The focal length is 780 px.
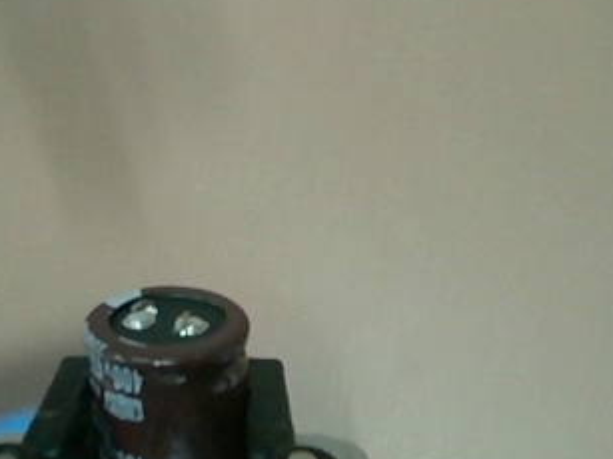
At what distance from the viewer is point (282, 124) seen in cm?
29.1

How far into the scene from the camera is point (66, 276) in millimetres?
293

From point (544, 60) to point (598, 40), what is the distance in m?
0.022

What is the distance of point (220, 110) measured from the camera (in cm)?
28.8

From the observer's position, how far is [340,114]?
0.961 ft

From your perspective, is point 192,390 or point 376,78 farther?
point 376,78

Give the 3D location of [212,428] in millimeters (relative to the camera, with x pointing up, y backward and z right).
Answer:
(-34, -139, -17)

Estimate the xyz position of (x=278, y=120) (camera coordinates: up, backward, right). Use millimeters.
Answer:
(41, -291, -11)

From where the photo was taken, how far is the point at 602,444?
0.330 metres

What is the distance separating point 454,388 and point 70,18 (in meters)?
0.205

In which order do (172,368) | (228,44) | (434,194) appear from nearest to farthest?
(172,368), (228,44), (434,194)

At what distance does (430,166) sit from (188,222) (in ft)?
0.309

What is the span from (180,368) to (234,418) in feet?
0.051

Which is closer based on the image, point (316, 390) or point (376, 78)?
point (376, 78)

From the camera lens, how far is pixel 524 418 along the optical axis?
1.065ft

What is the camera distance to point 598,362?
32.4cm

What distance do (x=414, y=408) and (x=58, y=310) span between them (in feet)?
0.471

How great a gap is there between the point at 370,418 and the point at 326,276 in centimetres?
5.9

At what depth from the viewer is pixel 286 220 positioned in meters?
0.299

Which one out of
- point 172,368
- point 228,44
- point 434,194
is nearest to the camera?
point 172,368

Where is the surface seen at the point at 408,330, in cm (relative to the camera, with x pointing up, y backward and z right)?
(-3.8, -31.2, 3.8)

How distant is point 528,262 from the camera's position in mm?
312

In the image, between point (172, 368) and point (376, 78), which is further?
point (376, 78)
